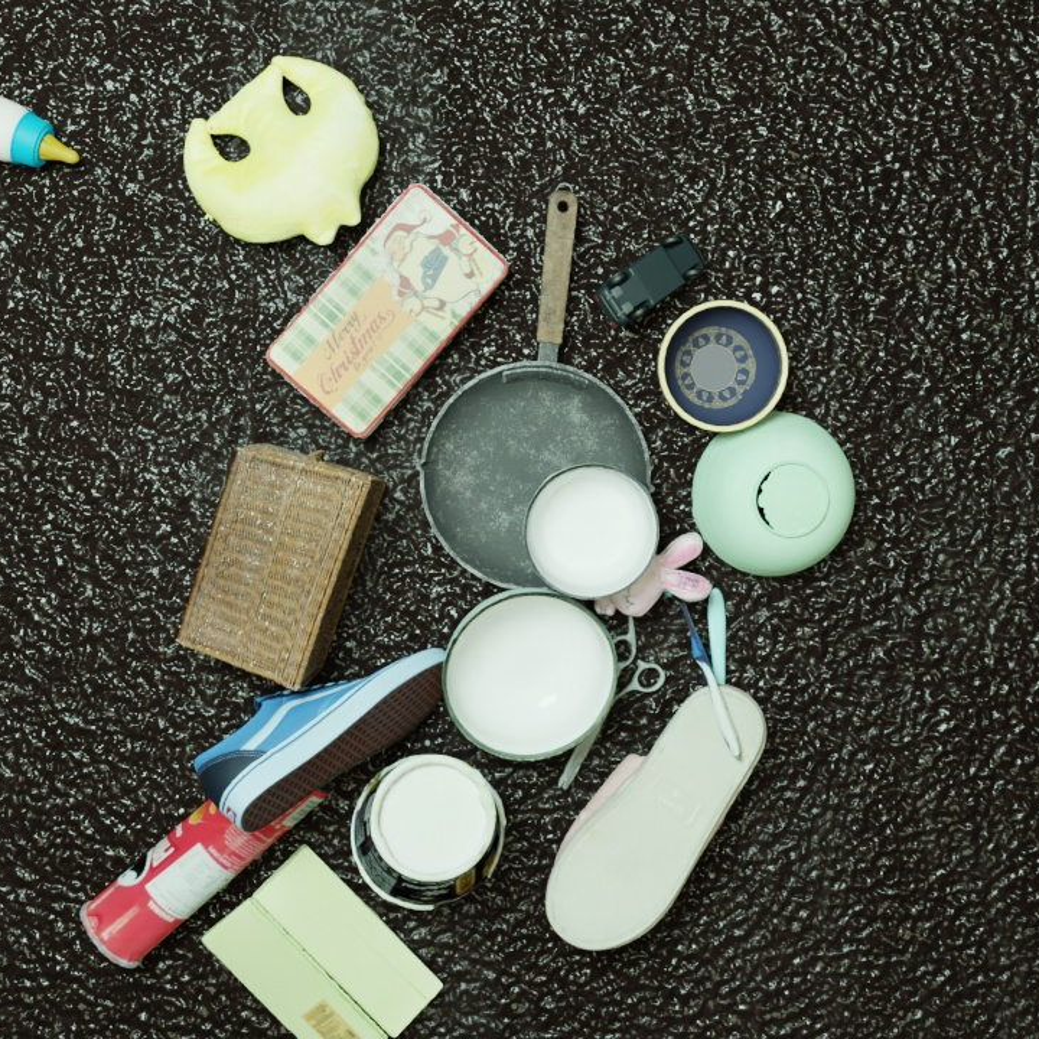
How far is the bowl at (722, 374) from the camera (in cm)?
116.7
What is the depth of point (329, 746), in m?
1.094
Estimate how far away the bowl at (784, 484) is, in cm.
117.5
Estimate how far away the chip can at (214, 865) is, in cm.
117.1
